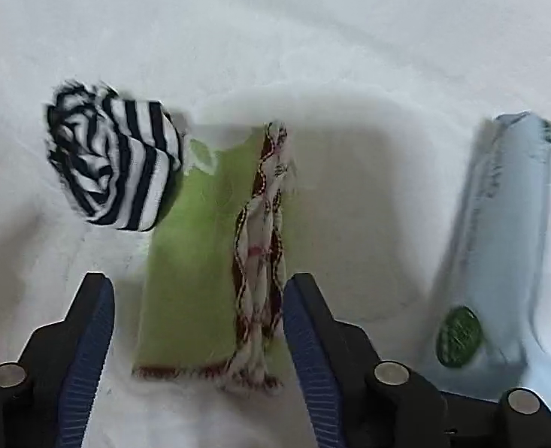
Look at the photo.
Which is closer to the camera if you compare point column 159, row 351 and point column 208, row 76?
point column 159, row 351
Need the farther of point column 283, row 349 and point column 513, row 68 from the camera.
point column 513, row 68
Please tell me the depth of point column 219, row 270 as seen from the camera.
~16.0 cm
